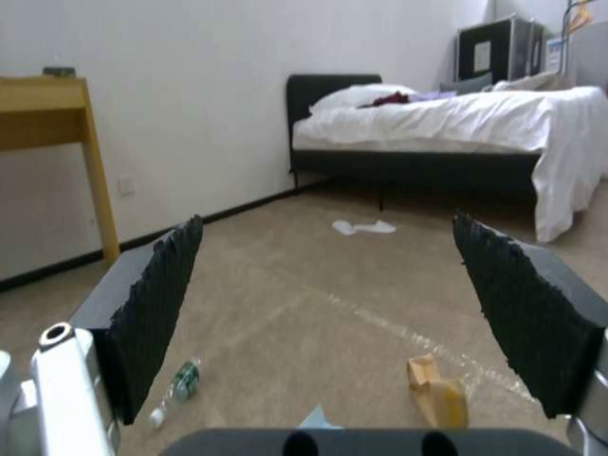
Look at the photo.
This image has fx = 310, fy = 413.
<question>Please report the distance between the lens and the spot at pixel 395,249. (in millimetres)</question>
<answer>1647</answer>
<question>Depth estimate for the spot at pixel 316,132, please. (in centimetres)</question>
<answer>264.1</answer>
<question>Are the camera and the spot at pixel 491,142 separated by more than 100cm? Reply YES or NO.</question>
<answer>YES.</answer>
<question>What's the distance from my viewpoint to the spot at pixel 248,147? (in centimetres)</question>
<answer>261.5</answer>
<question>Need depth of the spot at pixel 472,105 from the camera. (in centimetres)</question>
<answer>171.5</answer>
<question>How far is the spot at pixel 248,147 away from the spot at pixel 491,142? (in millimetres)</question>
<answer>1777</answer>
